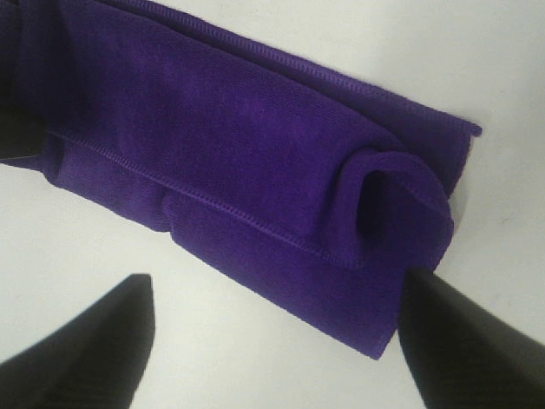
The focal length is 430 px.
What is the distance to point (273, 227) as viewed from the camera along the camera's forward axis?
0.25m

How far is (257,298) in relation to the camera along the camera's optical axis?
264 millimetres

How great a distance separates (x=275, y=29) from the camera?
0.25m

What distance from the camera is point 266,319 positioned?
26.5 cm

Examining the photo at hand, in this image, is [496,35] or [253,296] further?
[253,296]

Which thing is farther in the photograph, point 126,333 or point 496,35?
point 496,35

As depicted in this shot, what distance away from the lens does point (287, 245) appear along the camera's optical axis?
253mm

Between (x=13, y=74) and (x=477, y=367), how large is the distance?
0.30 m

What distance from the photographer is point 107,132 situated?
268mm

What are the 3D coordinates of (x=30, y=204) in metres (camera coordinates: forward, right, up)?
(0.294, -0.162, 0.000)

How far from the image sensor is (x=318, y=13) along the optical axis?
24.6cm

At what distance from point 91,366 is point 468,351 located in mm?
72

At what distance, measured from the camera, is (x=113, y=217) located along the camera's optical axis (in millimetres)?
280

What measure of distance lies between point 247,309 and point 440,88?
16.8 centimetres

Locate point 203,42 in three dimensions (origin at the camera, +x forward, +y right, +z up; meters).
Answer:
(0.258, -0.041, 0.097)

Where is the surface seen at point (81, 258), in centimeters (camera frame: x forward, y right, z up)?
(28.8, -12.5, -3.5)

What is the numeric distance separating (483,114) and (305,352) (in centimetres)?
16.7

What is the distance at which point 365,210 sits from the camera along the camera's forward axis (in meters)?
0.24

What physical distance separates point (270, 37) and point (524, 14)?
0.14m

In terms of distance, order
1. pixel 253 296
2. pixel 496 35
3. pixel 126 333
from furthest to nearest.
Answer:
pixel 253 296, pixel 496 35, pixel 126 333

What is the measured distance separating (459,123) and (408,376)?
14.2 centimetres

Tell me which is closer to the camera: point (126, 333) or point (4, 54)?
point (126, 333)

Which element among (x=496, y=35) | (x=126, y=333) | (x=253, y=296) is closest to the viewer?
(x=126, y=333)
